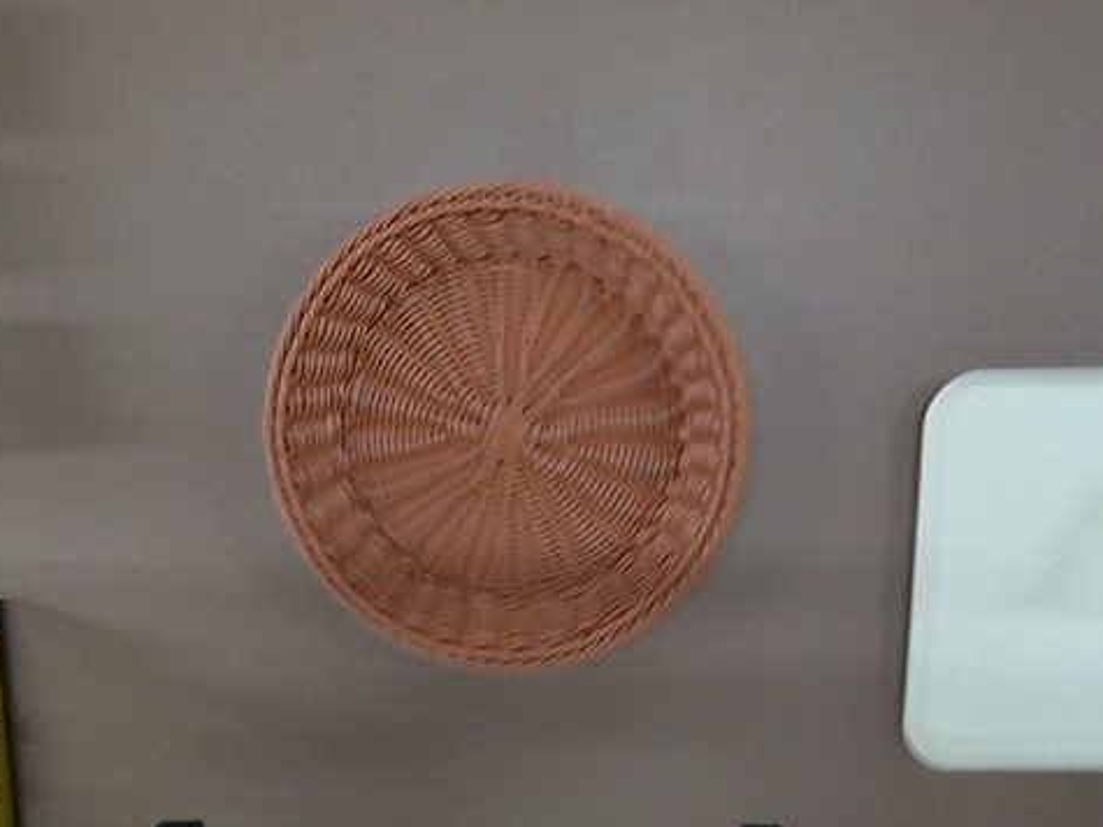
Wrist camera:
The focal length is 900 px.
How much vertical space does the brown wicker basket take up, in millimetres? 56 millimeters
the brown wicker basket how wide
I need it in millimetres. 289 millimeters
